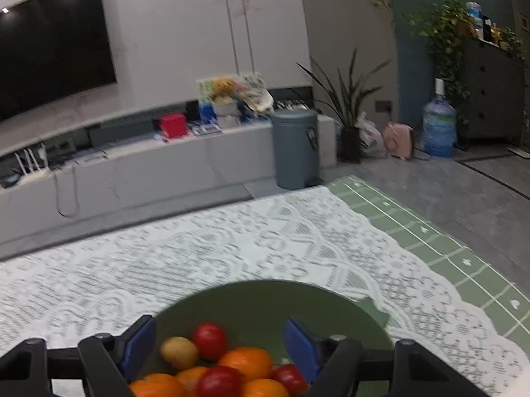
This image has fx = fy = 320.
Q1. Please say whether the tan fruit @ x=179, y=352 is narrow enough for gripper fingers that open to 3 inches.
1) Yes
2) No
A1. 1

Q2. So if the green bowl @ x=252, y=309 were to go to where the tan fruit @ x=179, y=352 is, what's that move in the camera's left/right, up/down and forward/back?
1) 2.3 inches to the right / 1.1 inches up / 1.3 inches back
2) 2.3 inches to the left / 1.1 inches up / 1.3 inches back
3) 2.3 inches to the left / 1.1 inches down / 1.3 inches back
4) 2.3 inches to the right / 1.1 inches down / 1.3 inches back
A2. 3

